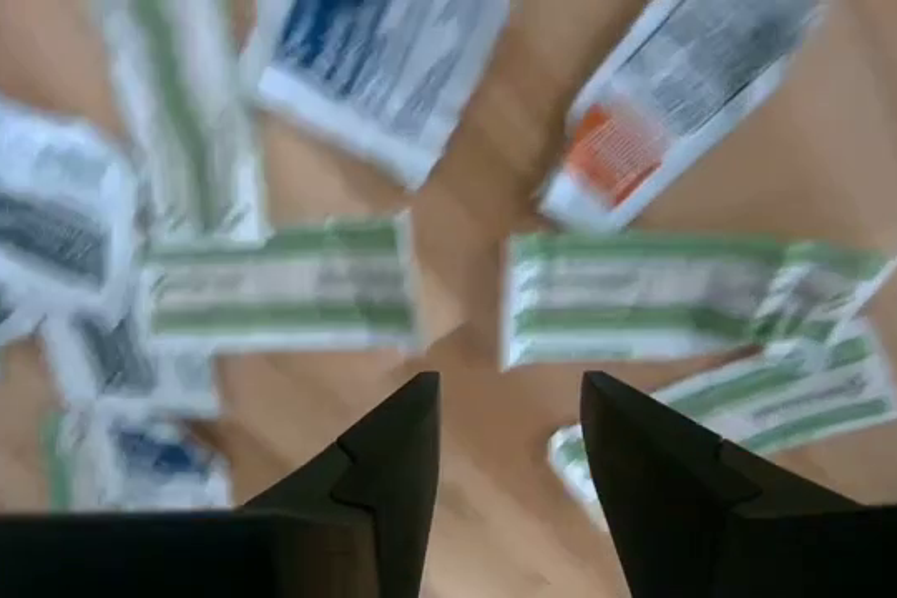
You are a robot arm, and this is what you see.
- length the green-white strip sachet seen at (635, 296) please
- 8.9 cm.
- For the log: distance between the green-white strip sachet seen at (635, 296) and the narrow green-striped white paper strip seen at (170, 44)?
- 12.5 cm.
